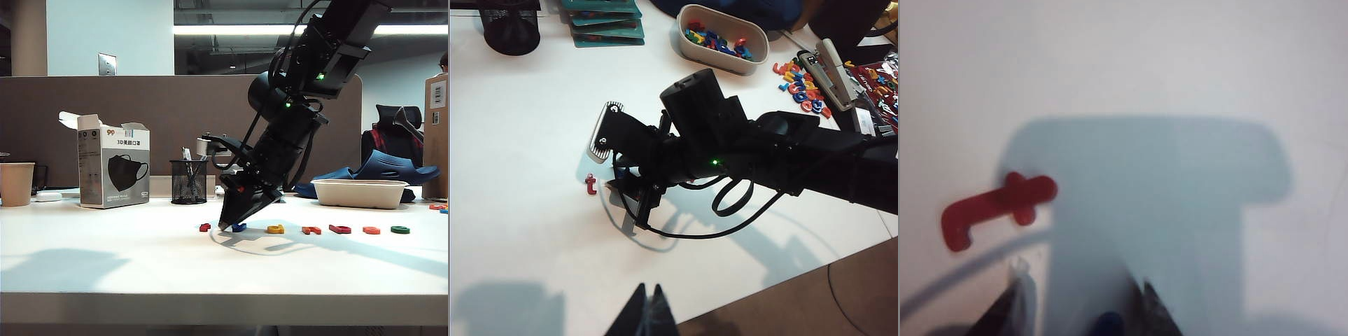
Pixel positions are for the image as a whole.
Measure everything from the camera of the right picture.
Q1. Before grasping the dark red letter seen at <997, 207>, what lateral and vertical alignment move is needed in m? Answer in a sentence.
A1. Go 0.024 m left and 0.011 m up.

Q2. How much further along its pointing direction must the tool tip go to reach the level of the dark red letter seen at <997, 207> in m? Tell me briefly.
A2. Close to 0.017 m.

